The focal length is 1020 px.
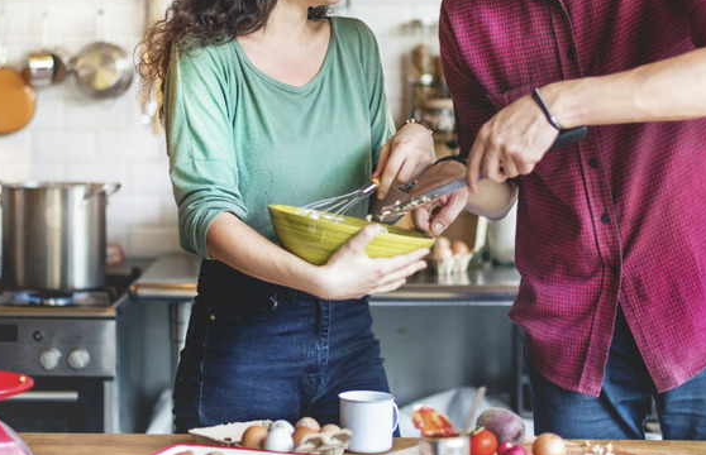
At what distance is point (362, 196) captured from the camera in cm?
206

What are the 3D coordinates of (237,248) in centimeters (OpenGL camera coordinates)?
(-21, -4, -187)

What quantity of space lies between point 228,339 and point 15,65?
8.06 ft

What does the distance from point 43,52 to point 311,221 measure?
8.69ft

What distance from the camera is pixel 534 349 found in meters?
2.03

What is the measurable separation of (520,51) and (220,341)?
849 mm

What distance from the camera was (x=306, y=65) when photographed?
2.19 m

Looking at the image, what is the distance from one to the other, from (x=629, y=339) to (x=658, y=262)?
157 millimetres

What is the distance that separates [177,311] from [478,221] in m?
1.14

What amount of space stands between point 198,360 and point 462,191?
65 cm

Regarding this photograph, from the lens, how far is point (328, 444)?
168cm

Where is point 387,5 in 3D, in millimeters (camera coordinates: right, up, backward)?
(140, 897, -4080)

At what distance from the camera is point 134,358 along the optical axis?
147 inches

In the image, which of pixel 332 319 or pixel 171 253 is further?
pixel 171 253

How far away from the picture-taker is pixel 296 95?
2129mm

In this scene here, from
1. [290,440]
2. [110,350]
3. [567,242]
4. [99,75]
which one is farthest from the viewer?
[99,75]

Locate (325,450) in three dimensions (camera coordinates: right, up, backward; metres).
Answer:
(-0.04, -0.37, -1.68)

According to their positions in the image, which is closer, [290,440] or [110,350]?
[290,440]

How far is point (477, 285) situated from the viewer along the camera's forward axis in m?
3.39

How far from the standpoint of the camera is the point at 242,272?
201cm

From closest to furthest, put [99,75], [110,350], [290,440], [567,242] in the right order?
[290,440] → [567,242] → [110,350] → [99,75]

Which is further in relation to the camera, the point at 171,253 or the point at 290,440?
the point at 171,253

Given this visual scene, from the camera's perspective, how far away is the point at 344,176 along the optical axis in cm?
216
